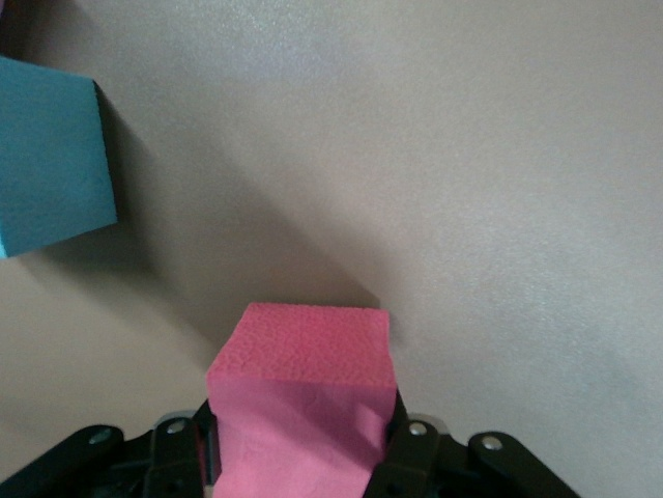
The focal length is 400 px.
Looking through the camera, the spot at (317, 161) is about 163 millimetres away.
The red cube at (303, 399) lies at a distance from the light blue cube at (52, 156) of about 121 millimetres.
Looking through the camera, the light blue cube at (52, 156) is about 140 millimetres away.
From the viewpoint of this photo, the red cube at (303, 399) is 123 millimetres away.
Comparing the spot at (117, 415) with the spot at (495, 164), the object at greater depth is the spot at (117, 415).
The picture puts the spot at (150, 364) at a depth of 194 millimetres.
The vector from the spot at (117, 415) to the spot at (150, 364) has a length of 37 millimetres.
